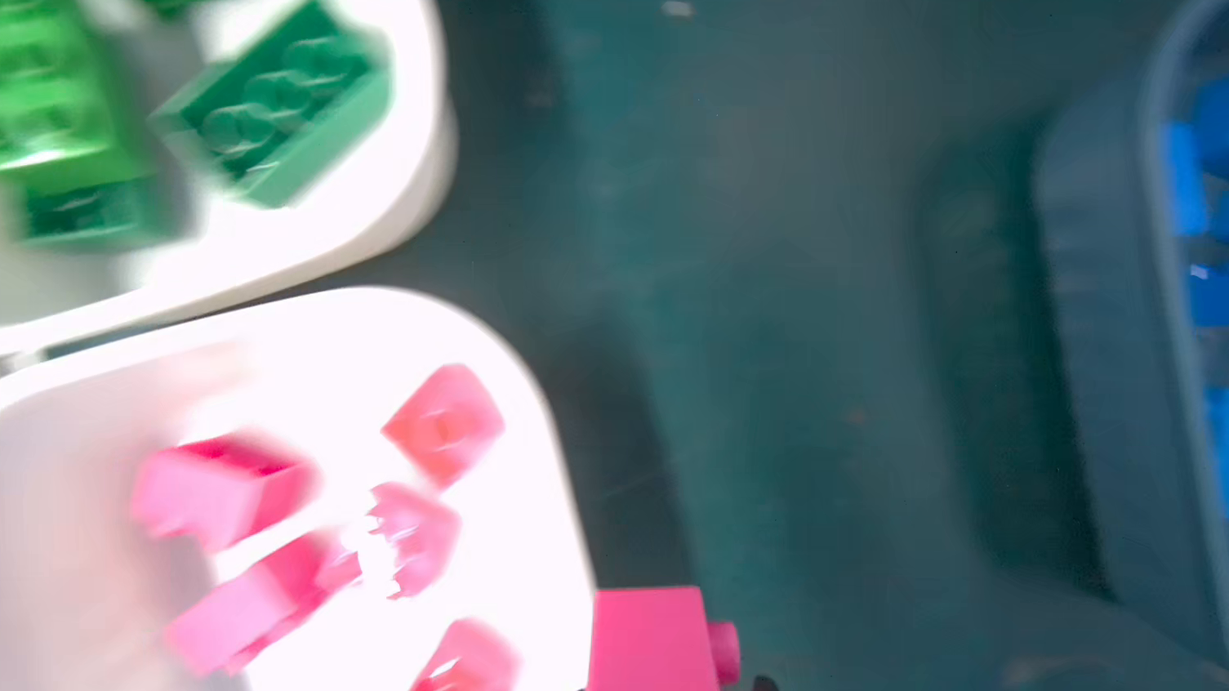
Measured end to end, the green brick at pixel <269, 114> is approximately 6.6 cm.
From where the picture was taken, the green brick at pixel <269, 114> is about 17.8 cm away.
The z-distance from the camera to the long green lego at pixel <36, 107> is 15.9 cm.
